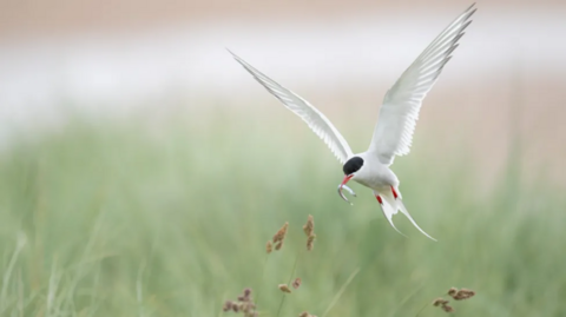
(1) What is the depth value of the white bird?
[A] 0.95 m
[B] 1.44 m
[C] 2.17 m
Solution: [C] 2.17 m
